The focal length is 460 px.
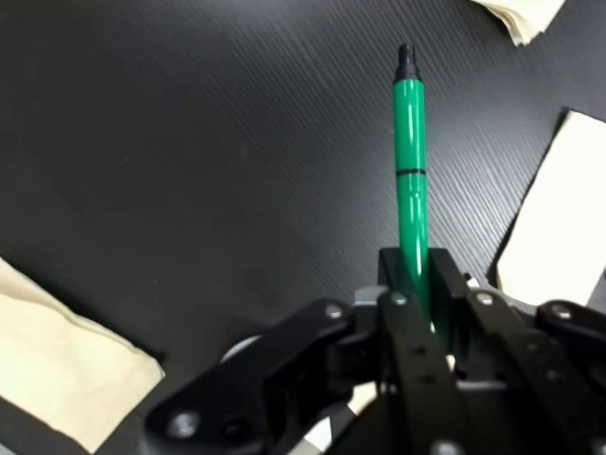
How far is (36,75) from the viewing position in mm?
319

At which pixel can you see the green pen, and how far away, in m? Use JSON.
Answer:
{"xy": [411, 136], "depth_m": 0.156}

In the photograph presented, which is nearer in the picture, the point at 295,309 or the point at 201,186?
the point at 201,186

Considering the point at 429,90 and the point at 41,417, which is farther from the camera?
the point at 41,417

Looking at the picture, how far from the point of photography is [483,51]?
1.128ft

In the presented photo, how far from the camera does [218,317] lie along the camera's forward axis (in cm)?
39.9

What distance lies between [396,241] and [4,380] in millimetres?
340

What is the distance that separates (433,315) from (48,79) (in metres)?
0.300

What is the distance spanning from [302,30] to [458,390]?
0.295 meters

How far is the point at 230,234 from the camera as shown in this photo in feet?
1.224

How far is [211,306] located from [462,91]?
10.51 inches

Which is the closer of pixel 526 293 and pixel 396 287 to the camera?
pixel 396 287

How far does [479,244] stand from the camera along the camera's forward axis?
0.401m

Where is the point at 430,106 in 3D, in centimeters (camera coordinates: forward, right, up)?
(35.5, 9.9, 9.4)

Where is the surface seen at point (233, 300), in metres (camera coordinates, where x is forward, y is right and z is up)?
(0.395, -0.058, -0.062)

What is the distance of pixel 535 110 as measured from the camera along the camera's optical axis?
0.365 m

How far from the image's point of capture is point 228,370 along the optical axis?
99 mm

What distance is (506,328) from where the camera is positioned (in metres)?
0.105
